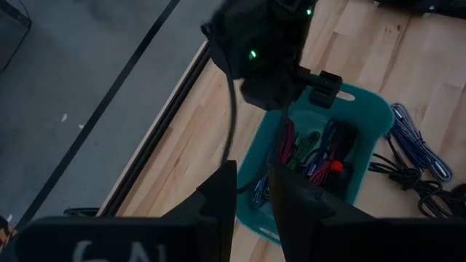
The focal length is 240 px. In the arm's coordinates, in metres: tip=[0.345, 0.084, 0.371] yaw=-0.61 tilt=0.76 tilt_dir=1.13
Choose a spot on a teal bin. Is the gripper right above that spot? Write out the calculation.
Teal bin: pixel (365, 112)
Where the gripper would land: (273, 217)
Offset right in the picture ≈ 0.167 m
Offset up in the picture ≈ 0.159 m
Picture right, in the arm's axes = (cos(yaw), sin(yaw)) = (cos(-0.61), sin(-0.61)) = (0.820, -0.573)
Picture up, in the arm's axes = (-sin(yaw), cos(yaw)) = (0.573, 0.820)
Move = offset right × picture right + offset up × picture up = 0.167 × (0.820, -0.573) + 0.159 × (0.573, 0.820) = (0.228, 0.035) m
Goal = tip + move = (0.345, 0.084) + (0.228, 0.035) = (0.573, 0.119) m
Distance to move = √(0.228² + 0.035²) = 0.231 m
Lined up (within 0.02 m)? 0.231 ≥ 0.02, so no
